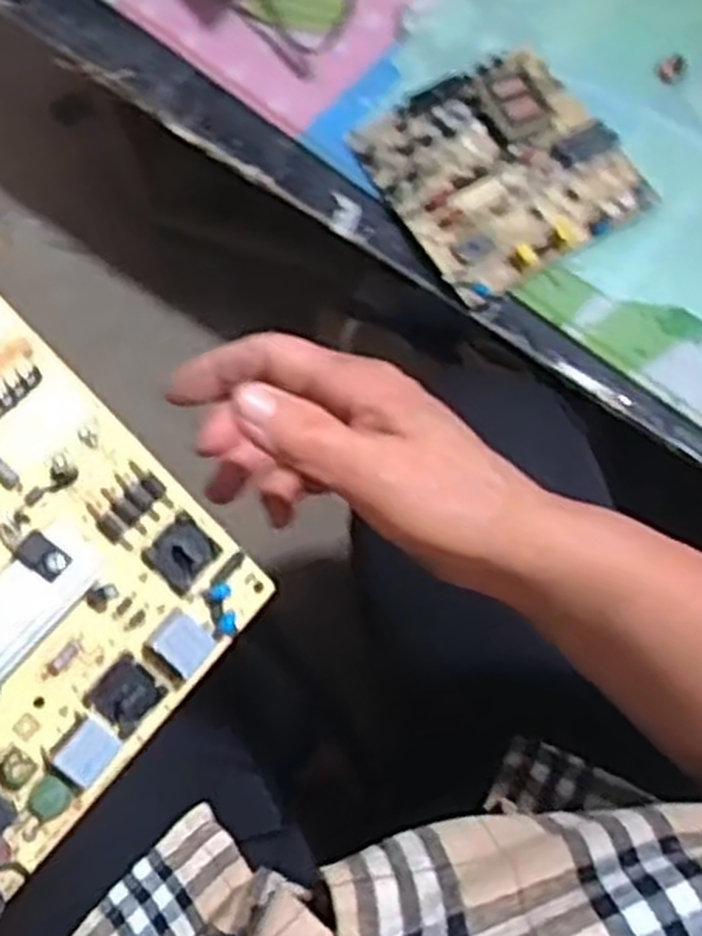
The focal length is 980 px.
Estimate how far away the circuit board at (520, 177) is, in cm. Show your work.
Opposite edges: (415, 242), (602, 121)
Actual size ≈ 17.3 cm
Apparent size = sqrt((602 - 415)^2 + (242 - 121)^2) = 223 px
Depth = focal length * actual size / apparent size = 980 * 17.3 / 223 = 76.0 cm
